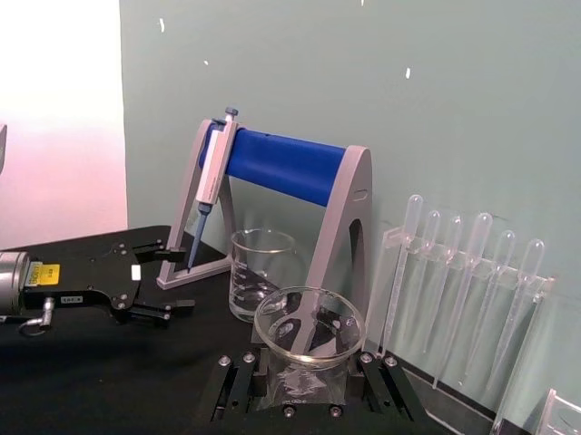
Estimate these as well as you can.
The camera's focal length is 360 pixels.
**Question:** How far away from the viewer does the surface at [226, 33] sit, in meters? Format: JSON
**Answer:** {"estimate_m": 0.636}

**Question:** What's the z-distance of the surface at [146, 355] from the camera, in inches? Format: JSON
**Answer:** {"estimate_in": 16.8}

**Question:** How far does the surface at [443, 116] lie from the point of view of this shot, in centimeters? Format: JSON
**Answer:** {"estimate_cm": 39.6}

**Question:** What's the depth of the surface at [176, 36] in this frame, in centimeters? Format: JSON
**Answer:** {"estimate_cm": 74.9}

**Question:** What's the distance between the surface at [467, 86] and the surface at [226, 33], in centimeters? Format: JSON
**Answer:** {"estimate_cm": 44.2}

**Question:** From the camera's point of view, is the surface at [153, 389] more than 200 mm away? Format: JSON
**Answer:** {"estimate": true}

